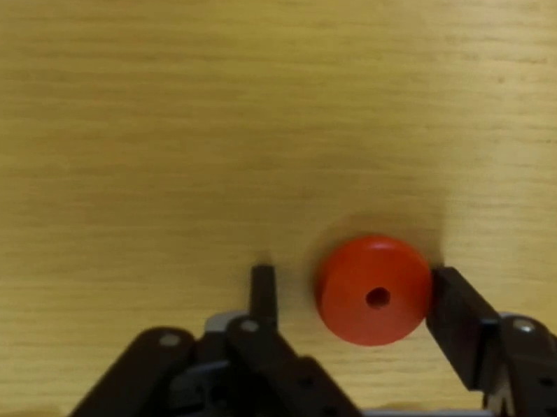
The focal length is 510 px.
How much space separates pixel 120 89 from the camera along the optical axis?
5.63 inches

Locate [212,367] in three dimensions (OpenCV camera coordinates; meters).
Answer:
(-0.015, 0.036, 0.114)

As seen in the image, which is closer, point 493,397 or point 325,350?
point 493,397

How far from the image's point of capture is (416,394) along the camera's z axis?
190 millimetres

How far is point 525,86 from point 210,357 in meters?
0.117

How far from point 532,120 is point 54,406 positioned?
0.184 m

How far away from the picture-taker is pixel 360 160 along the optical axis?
0.156 meters

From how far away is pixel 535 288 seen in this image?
0.177m

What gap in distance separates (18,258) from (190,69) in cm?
8.0

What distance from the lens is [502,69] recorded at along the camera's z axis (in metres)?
0.150

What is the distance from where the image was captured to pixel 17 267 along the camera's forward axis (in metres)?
0.159

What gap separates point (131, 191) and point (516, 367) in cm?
11.1

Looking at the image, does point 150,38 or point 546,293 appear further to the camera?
point 546,293

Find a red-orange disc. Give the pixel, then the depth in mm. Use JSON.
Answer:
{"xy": [374, 290], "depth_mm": 166}

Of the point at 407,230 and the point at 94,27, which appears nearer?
the point at 94,27

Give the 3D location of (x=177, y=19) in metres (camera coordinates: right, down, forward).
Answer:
(-0.027, -0.051, 0.138)

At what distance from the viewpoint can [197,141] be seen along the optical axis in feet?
0.492

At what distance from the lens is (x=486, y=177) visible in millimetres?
162
